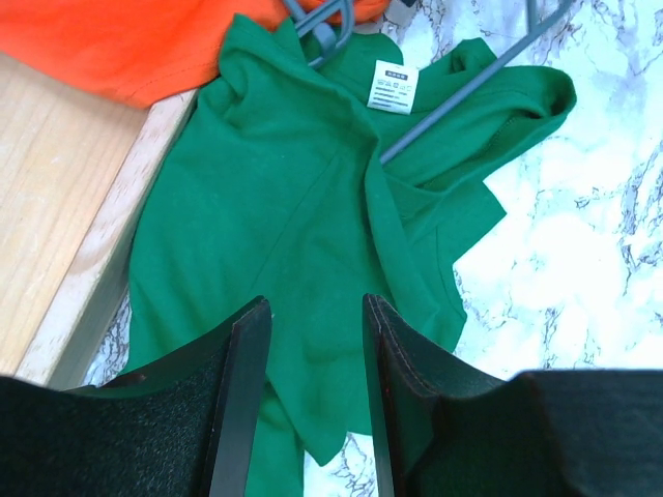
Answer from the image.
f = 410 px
the white label span across (cm): 3
the t-shirt at (x=275, y=202) to the white label at (x=395, y=82) dist (cm): 12
